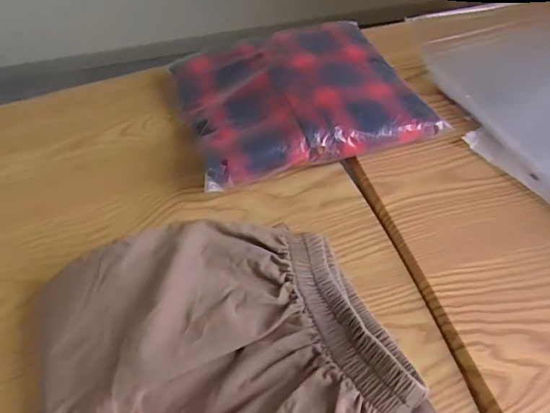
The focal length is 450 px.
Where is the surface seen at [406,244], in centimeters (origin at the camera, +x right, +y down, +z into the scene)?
(12.7, 3.7, 43.3)

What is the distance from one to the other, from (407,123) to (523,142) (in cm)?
13.8

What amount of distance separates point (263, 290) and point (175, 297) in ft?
0.228

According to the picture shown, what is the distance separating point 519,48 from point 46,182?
61.9cm

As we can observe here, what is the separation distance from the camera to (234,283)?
366 millimetres

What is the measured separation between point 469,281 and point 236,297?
0.211 meters

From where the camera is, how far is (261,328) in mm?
341

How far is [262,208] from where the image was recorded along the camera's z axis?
0.475 m

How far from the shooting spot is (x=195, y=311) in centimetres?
34.8

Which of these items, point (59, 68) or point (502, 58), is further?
point (59, 68)

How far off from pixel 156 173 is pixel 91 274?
0.177 metres

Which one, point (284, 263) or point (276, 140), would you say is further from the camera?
point (276, 140)

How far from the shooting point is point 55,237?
0.473 meters

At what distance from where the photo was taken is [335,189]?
491 mm

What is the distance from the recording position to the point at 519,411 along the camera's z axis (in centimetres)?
33.1

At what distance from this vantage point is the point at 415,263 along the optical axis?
42.0cm

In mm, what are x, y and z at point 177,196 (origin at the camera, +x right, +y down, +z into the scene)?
(-106, -11, 490)

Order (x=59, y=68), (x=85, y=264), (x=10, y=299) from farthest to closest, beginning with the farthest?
(x=59, y=68), (x=10, y=299), (x=85, y=264)

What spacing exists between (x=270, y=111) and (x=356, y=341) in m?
0.281

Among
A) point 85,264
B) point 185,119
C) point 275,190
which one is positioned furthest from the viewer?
point 185,119

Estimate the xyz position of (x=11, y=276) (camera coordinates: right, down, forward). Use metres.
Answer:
(-0.260, 0.069, 0.442)

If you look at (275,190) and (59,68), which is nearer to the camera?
(275,190)

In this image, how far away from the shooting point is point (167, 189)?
0.501 m
